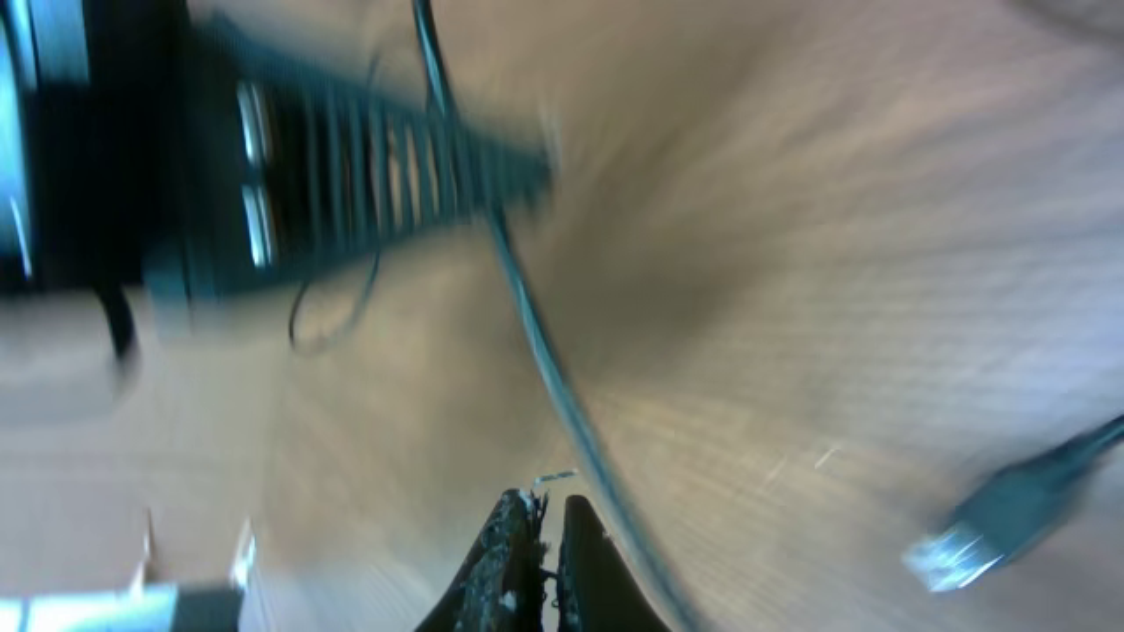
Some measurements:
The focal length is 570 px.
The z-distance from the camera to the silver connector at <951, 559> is 16 cm.
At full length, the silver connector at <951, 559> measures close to 2 cm.
